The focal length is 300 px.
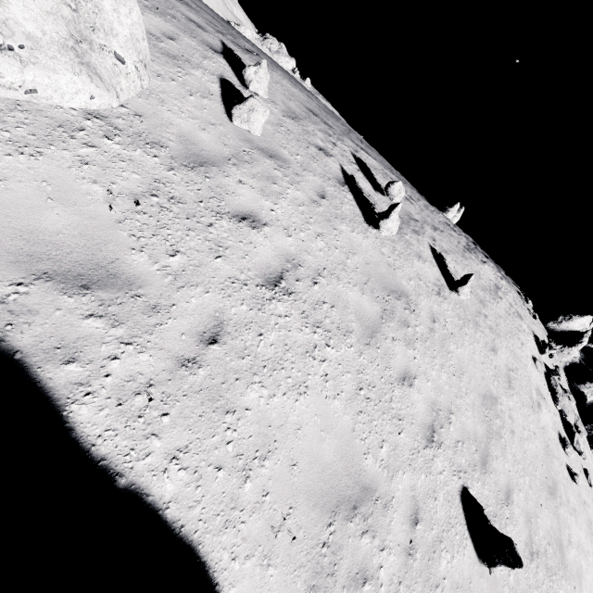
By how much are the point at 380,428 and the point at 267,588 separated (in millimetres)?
2559

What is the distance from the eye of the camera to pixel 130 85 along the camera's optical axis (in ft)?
14.2

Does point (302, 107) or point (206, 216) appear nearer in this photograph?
point (206, 216)

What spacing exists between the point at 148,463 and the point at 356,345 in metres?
3.49

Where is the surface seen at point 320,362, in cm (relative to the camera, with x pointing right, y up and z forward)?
(35, -99, 444)

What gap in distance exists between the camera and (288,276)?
4785 mm

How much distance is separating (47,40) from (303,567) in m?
6.45

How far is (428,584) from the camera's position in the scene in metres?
4.19

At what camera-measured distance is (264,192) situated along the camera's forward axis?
5.31 metres

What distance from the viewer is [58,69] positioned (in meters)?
3.34

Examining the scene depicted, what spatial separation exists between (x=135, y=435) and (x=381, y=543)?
11.5ft

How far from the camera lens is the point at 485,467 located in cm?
645

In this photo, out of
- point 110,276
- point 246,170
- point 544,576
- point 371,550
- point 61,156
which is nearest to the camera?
point 110,276

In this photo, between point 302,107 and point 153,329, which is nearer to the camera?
point 153,329

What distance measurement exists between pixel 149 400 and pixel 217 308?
1305mm

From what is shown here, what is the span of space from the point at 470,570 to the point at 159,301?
6425mm

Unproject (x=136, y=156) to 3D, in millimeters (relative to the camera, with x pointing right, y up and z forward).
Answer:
(-2120, 1862, 3934)

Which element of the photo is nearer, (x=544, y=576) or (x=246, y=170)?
(x=246, y=170)

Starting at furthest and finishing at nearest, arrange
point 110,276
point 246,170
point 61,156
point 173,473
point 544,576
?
point 544,576, point 246,170, point 61,156, point 110,276, point 173,473

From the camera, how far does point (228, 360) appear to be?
3.53 metres

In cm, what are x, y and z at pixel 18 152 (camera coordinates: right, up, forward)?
(-286, 148, 305)

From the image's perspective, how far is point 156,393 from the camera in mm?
2908

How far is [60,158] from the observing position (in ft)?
10.8
